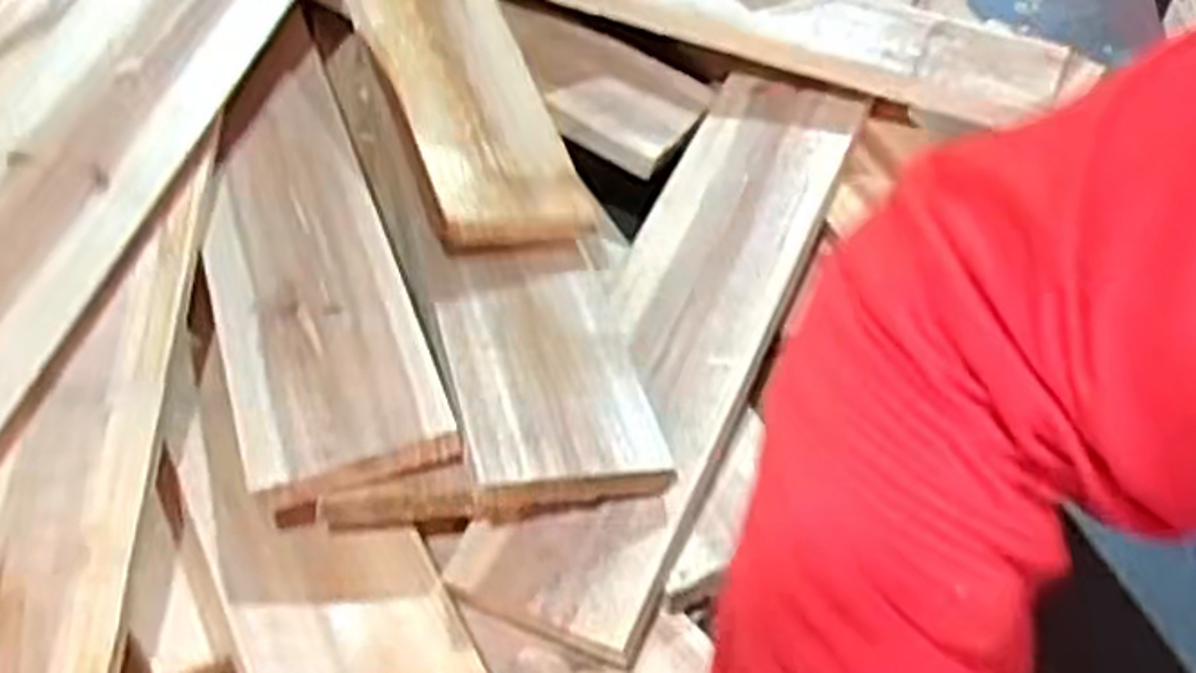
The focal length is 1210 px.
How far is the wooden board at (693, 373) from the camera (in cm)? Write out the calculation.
Endpoints: (787, 83), (532, 632)
Physical size ~ 27.9 cm
Size in pixels = sqrt((787 - 532)**2 + (632 - 83)**2) = 605 px
Depth = focal length * physical size / size in pixels = 1210 * 27.9 / 605 = 55.8 cm
